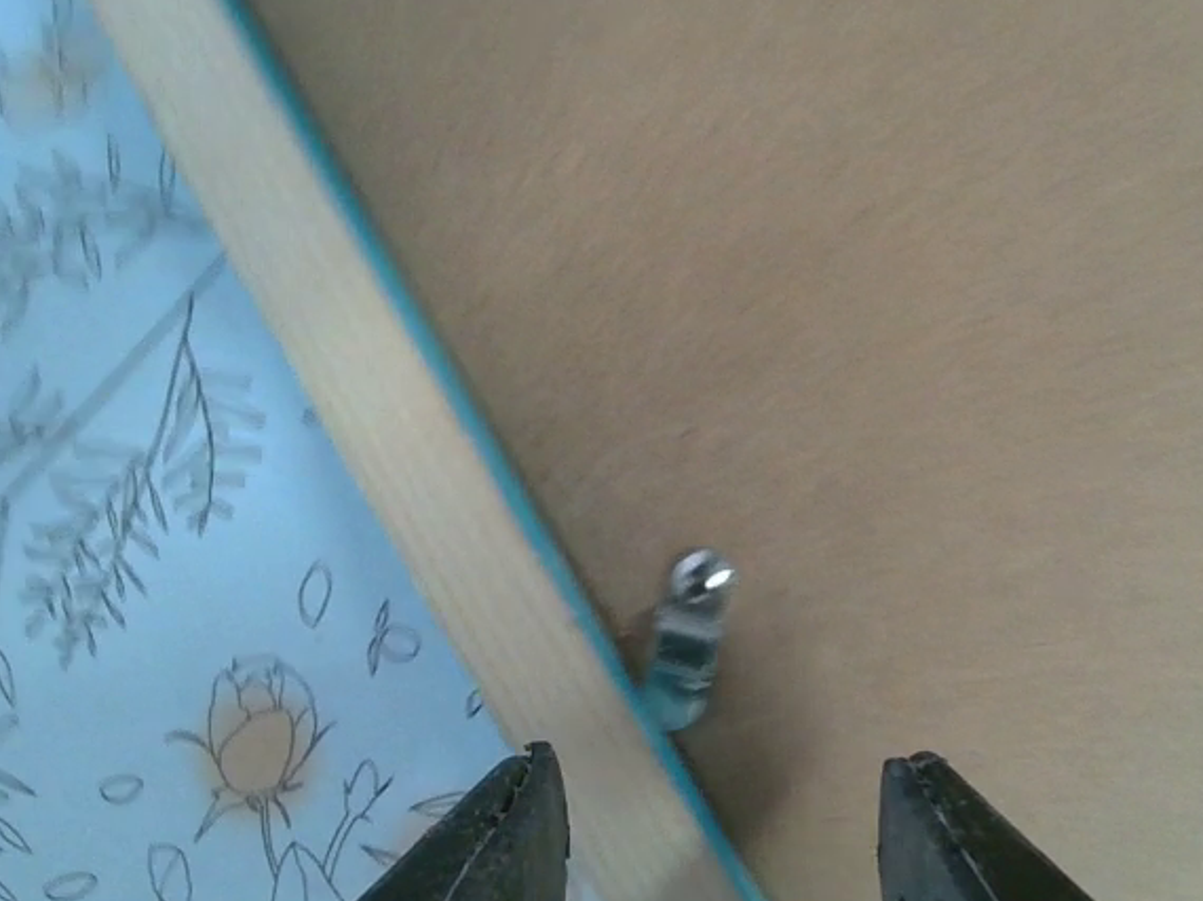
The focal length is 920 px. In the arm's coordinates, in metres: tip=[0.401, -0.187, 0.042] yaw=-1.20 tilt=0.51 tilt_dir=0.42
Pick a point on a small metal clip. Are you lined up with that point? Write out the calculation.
Small metal clip: at (703, 577)
Spot straight below the gripper: (728, 747)
Offset right in the image ≈ -0.003 m
Offset up in the image ≈ 0.023 m
Image right, in the arm's axes = (cos(yaw), sin(yaw)) = (cos(-1.20), sin(-1.20)) = (0.362, -0.932)
Image up, in the arm's axes = (-sin(yaw), cos(yaw)) = (0.932, 0.362)
Move = offset right × image right + offset up × image up = -0.003 × (0.362, -0.932) + 0.023 × (0.932, 0.362) = (0.020, 0.011) m
New position = tip + move = (0.401, -0.187) + (0.020, 0.011) = (0.421, -0.176) m
Distance to move = √(0.020² + 0.011²) = 0.023 m
Lined up (within 0.02 m)? 0.023 ≥ 0.02, so no
